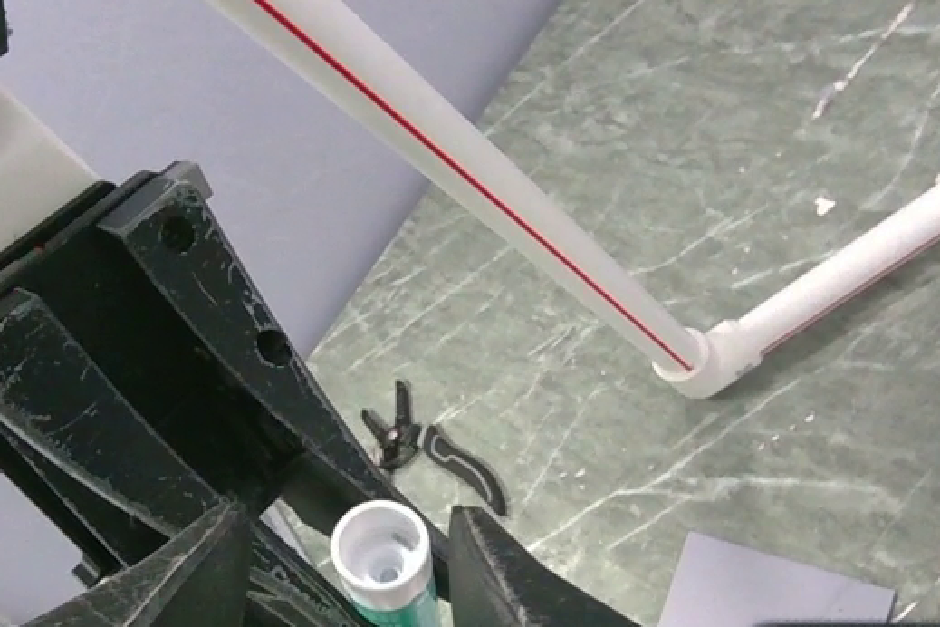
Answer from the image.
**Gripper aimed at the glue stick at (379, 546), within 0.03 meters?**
Yes.

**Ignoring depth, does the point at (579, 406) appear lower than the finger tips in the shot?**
No.

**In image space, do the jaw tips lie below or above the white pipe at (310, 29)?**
Below.

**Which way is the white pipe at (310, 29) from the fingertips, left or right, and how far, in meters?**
0.016 meters left.

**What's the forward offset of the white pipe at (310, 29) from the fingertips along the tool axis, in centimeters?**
15.8 centimeters.

